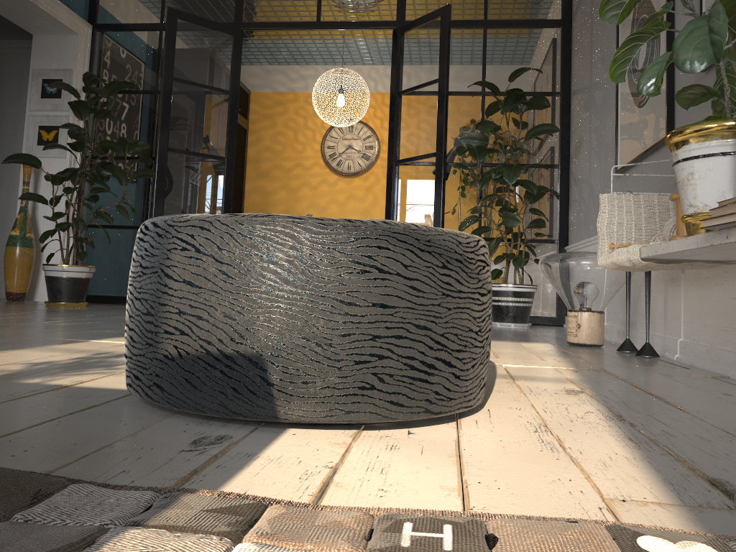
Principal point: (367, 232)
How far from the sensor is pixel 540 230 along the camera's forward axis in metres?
4.85

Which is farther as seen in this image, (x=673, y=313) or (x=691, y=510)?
(x=673, y=313)

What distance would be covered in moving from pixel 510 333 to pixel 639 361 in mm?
1274

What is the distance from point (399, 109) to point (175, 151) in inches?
69.8

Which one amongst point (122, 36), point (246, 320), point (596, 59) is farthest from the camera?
point (122, 36)

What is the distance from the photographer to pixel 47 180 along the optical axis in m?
4.57

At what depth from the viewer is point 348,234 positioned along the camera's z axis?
1.00m

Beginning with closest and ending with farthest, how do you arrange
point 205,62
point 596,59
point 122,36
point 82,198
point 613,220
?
1. point 613,220
2. point 596,59
3. point 82,198
4. point 205,62
5. point 122,36

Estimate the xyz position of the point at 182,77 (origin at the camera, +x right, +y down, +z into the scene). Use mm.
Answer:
(-1448, -1204, 4955)

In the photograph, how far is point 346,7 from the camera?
521cm

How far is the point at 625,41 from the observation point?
1716 mm

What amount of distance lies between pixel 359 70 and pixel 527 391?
22.4ft

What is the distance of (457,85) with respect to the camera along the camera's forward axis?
5.04 m

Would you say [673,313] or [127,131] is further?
[127,131]

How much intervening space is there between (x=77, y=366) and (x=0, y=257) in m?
4.77

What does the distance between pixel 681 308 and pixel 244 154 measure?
20.3 ft

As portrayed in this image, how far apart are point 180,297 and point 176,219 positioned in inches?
5.4

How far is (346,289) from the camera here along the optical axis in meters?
0.98

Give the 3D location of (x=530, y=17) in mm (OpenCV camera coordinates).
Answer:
(1278, -1695, 5014)

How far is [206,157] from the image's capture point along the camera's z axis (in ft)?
16.6

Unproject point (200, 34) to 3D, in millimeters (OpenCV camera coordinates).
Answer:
(-1336, -1580, 5063)

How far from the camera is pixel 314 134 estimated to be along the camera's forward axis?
790 centimetres

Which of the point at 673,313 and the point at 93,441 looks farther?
the point at 673,313
